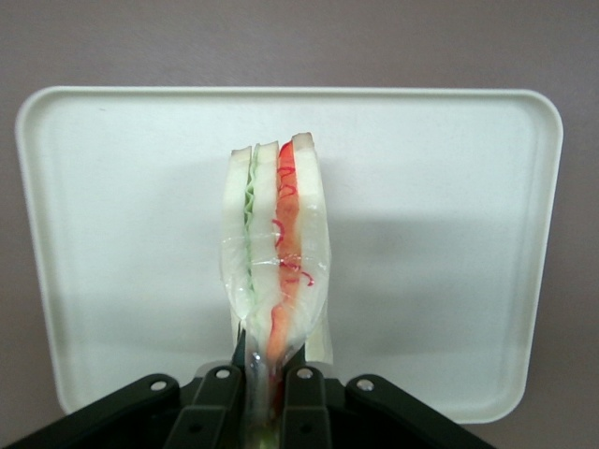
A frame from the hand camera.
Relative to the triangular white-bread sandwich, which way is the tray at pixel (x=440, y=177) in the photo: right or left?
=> Right
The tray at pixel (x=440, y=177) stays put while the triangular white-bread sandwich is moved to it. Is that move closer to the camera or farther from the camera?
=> Farther
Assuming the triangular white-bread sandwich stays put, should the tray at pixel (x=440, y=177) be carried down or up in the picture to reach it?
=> Down
